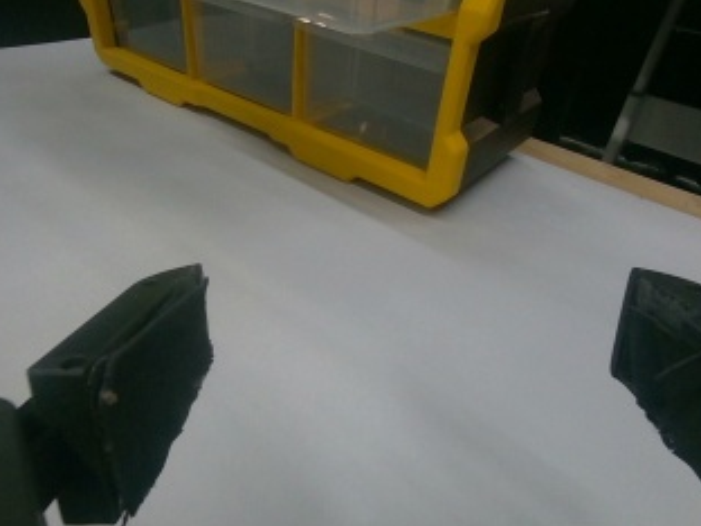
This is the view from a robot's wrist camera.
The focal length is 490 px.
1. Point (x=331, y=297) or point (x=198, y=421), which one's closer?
point (x=198, y=421)
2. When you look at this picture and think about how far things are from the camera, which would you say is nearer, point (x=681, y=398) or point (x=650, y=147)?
point (x=681, y=398)
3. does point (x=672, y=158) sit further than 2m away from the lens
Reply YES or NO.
NO
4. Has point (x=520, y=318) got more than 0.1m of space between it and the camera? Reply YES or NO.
YES
